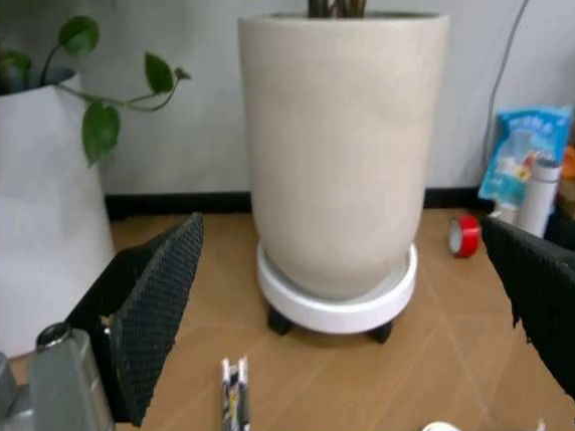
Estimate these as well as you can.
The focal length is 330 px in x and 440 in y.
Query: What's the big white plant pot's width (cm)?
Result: 34.1 cm.
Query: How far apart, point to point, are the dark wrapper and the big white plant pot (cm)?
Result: 40.2 cm.
